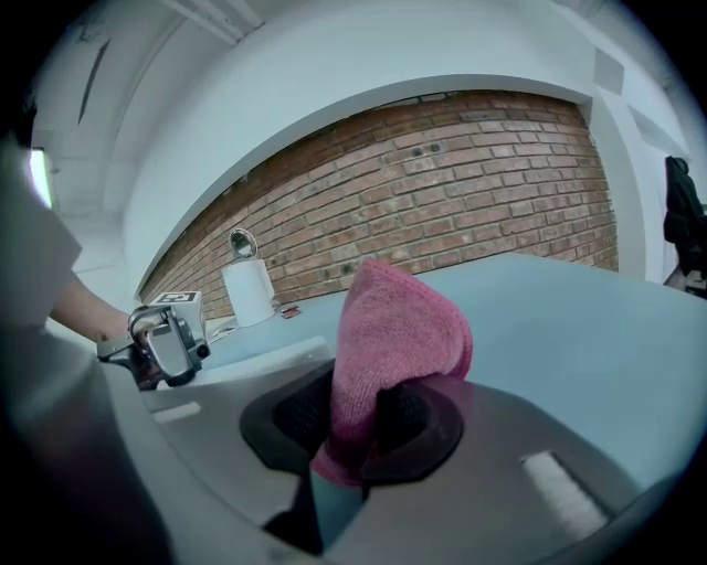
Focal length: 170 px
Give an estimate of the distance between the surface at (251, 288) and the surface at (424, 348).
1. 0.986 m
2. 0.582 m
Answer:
2.
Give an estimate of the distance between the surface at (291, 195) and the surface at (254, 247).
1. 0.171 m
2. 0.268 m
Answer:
2.
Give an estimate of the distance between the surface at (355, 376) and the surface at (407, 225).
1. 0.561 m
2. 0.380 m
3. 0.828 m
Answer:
1.
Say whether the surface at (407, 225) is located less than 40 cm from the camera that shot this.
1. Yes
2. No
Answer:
2.
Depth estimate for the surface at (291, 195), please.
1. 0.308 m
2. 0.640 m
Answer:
2.
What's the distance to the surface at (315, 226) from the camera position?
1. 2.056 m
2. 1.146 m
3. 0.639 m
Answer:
3.
